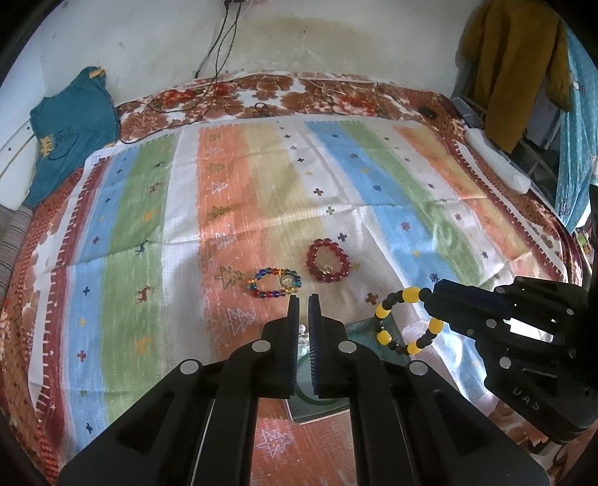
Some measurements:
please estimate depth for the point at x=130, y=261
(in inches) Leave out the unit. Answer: 11.8
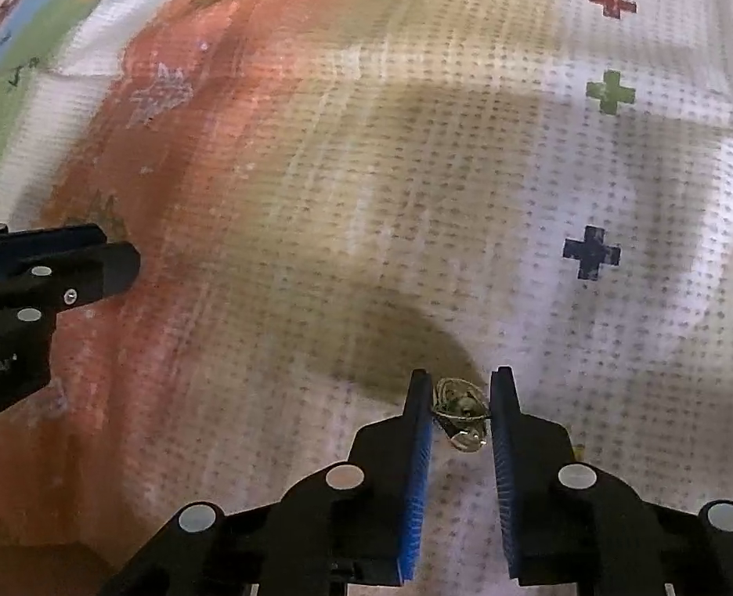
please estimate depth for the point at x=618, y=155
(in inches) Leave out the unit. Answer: 5.0
